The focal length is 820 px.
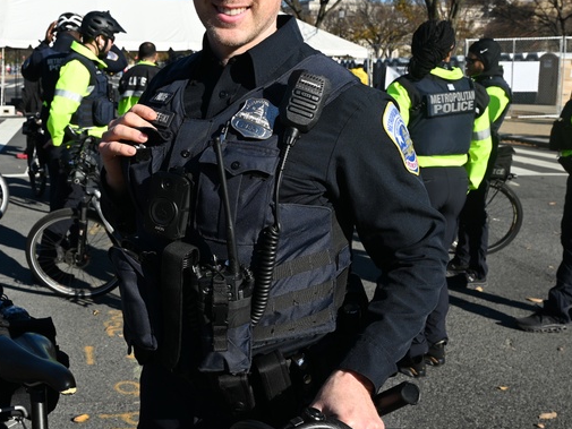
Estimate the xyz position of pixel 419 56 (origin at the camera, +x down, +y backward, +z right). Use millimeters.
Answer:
(-1031, -5450, 855)

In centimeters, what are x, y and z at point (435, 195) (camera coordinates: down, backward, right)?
(-13, -553, 96)

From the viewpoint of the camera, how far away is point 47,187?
11.0 meters

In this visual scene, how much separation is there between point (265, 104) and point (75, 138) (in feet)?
18.2

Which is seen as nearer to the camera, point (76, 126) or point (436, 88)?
point (436, 88)

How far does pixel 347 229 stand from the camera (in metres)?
1.86

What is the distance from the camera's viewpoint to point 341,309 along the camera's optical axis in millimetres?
1882

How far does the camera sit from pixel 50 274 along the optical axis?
6429mm

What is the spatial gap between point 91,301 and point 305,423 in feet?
16.8

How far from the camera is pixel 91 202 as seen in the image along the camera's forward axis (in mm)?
6414

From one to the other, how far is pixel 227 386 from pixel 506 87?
6.08 metres

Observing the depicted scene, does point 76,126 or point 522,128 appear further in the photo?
point 522,128

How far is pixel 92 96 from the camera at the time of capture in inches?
295

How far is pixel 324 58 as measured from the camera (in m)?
1.87

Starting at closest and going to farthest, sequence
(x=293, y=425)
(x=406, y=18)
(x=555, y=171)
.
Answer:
1. (x=293, y=425)
2. (x=555, y=171)
3. (x=406, y=18)

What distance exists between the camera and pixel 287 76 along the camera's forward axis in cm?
183

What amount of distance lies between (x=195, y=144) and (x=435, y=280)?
1.92 ft

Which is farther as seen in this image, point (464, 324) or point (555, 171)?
point (555, 171)

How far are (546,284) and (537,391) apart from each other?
2459 mm

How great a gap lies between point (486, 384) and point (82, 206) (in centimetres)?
332

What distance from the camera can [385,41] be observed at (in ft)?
191

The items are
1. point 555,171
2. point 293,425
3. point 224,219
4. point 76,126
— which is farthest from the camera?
point 555,171

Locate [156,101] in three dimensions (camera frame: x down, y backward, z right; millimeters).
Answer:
(-271, -1930, -308)
